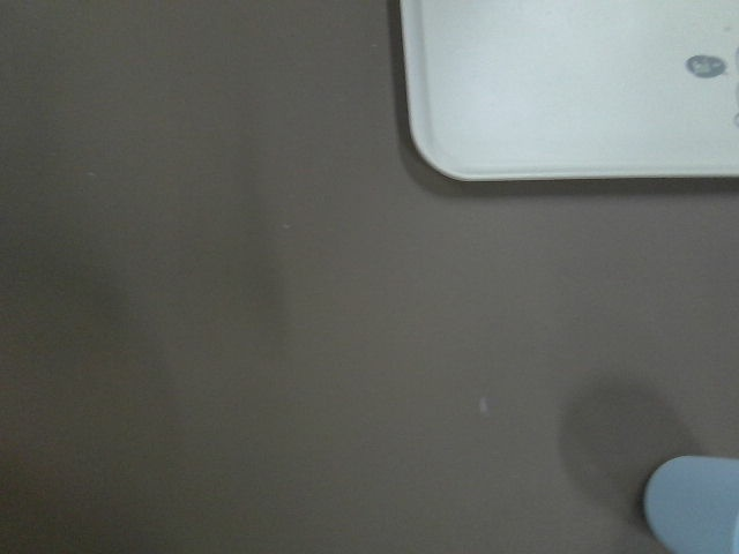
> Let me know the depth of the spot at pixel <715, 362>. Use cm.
31 centimetres.
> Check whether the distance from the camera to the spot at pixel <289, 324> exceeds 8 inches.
Yes.
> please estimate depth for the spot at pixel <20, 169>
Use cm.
29 centimetres.
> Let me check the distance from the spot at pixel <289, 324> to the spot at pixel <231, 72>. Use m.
0.15 metres.
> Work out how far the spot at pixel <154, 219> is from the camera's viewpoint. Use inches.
12 inches.
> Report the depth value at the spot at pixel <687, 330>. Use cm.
32 centimetres.
